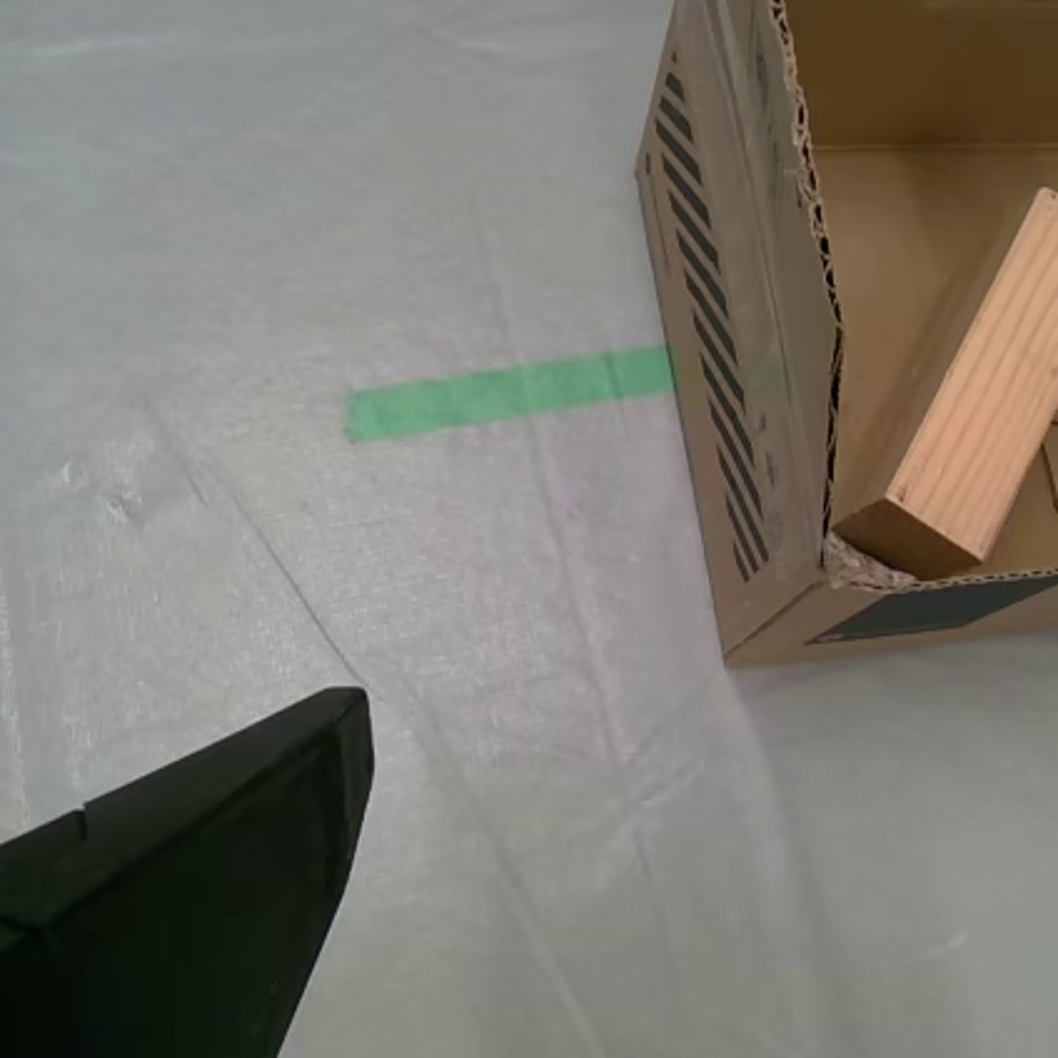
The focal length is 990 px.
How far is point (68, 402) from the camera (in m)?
0.315
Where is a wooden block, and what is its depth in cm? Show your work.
Location: (999, 373)
Edges: (930, 358), (1052, 415)
Apparent size = sqrt((1052 - 930)^2 + (415 - 358)^2) = 135 px
True size: about 4.0 cm
Distance from the camera = focal length * true size / apparent size = 990 * 4.0 / 135 = 29.3 cm
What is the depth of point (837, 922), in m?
0.303
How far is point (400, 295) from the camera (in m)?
0.343
